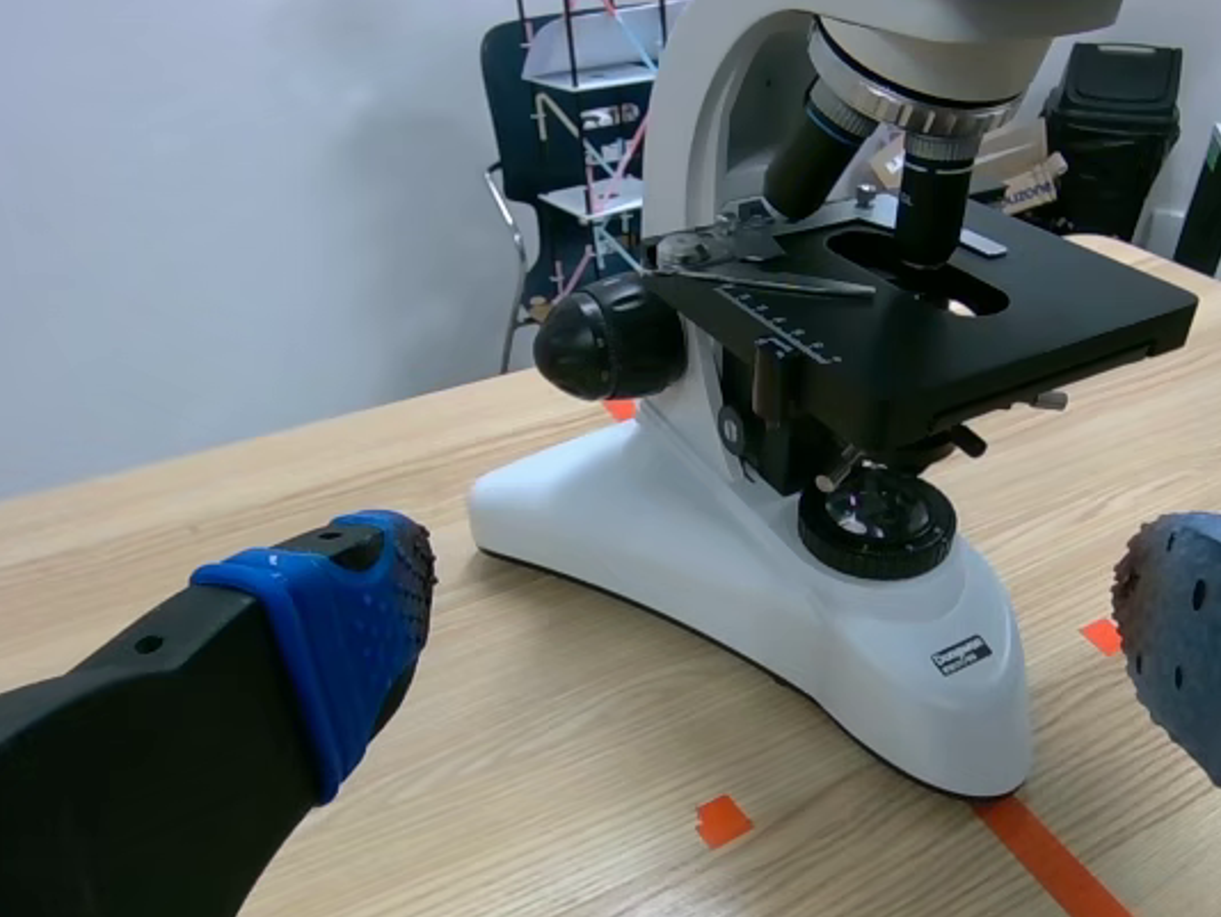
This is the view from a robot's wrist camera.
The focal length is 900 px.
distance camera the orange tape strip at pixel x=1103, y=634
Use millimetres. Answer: The camera is 433 millimetres from the orange tape strip at pixel x=1103, y=634.
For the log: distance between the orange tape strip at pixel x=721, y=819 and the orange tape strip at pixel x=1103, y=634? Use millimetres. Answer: The distance is about 213 millimetres.
